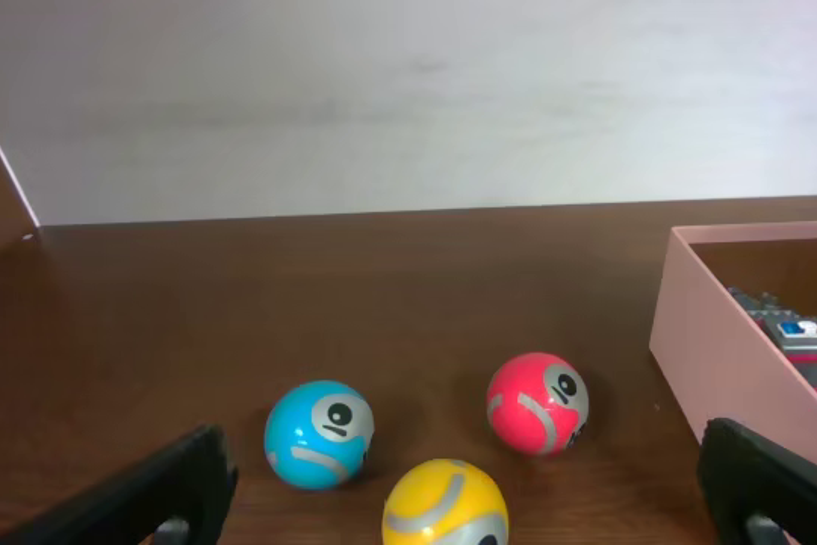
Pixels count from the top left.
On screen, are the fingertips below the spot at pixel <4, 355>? yes
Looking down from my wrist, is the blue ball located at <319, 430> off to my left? yes
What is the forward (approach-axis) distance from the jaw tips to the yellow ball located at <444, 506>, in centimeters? 7.3 centimeters
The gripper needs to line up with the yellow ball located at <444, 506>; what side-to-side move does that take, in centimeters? left 1.1 centimeters
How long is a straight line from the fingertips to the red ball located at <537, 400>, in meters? 0.180 meters
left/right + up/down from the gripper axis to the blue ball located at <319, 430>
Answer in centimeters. left 7.7 centimeters, down 11.0 centimeters
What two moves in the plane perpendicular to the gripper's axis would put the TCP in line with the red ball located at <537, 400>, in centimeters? right 3.7 centimeters, down 10.8 centimeters
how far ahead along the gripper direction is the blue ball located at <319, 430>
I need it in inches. 4.7 inches
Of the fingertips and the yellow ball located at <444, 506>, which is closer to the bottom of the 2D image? the yellow ball located at <444, 506>
